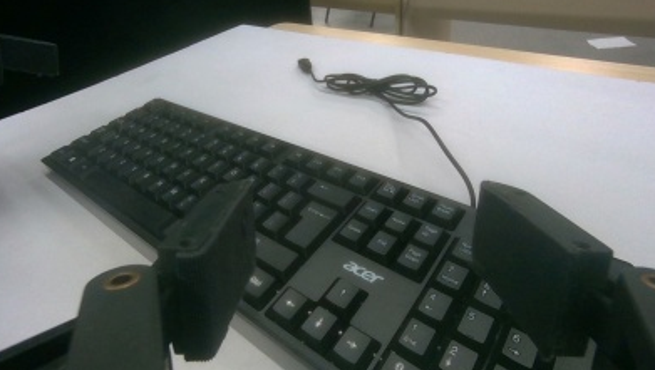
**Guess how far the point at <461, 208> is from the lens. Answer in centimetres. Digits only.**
21.8

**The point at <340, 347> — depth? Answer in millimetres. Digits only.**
164

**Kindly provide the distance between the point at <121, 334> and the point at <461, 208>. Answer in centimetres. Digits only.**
19.9

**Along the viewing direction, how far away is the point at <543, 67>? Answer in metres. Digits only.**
0.399

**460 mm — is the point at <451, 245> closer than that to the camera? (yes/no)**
Yes.

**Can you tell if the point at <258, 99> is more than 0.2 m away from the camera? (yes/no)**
Yes.

